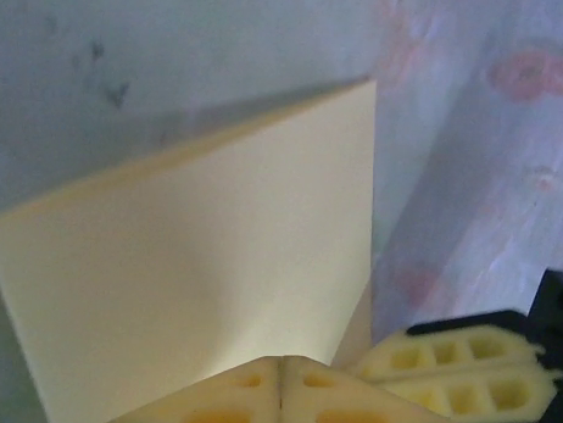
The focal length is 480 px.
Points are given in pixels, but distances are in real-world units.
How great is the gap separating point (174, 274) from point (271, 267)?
2.8 cm

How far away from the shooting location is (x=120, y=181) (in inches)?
3.09

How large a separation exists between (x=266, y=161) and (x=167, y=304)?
36mm

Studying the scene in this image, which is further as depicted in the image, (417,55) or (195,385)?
(417,55)

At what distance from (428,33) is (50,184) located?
0.386 ft

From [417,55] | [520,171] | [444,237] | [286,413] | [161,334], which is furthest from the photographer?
[520,171]

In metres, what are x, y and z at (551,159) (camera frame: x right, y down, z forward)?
(0.163, -0.032, 0.288)

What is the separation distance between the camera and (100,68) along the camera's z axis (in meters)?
0.072

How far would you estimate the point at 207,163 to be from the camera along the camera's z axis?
91 mm

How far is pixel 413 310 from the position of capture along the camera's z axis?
0.187m

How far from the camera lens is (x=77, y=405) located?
8.3 centimetres

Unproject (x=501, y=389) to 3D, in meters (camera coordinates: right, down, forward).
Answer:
(0.059, 0.048, 0.130)

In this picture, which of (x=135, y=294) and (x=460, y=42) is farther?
(x=460, y=42)

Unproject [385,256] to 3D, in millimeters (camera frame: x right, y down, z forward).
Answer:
(34, 15, 158)

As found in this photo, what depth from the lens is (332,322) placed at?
0.465ft

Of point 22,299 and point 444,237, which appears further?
point 444,237

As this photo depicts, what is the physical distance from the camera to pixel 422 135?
156 millimetres

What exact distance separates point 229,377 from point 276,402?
12 mm

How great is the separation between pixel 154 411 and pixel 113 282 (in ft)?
0.075

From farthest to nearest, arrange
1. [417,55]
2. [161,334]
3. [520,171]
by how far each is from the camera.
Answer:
[520,171] → [417,55] → [161,334]

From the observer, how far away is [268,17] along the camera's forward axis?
95 millimetres

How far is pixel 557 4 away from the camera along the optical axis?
0.226 metres

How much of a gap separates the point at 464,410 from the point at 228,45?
11.1cm
